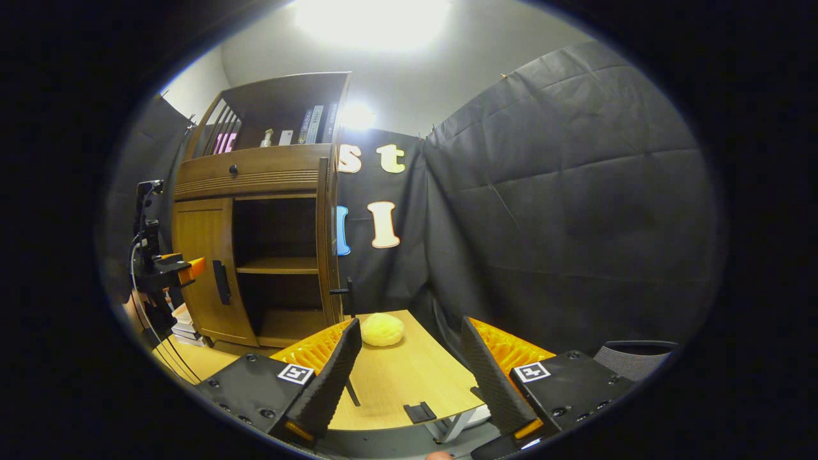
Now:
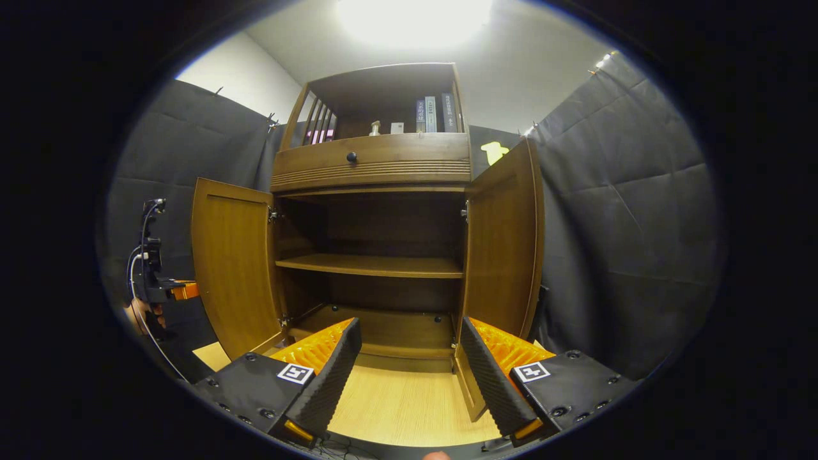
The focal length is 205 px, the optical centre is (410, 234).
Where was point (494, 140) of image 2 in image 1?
[392, 142]
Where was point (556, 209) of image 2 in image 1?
[441, 208]
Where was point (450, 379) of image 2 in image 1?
hidden
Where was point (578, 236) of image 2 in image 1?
[461, 233]
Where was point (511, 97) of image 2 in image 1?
[419, 101]
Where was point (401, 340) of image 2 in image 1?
[290, 334]
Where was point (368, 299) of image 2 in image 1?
[264, 299]
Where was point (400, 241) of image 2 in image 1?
[284, 242]
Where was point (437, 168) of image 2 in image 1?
[298, 177]
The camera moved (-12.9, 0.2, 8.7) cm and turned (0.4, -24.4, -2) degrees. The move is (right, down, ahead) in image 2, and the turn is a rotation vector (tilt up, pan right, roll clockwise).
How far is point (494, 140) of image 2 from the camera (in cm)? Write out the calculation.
Same point in image 1: (392, 142)
Lens distortion: too large to triangulate
Depth ≈ 120.5 cm
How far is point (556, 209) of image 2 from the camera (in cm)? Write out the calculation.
Same point in image 1: (441, 208)
Lens distortion: too large to triangulate
Depth ≈ 87.9 cm
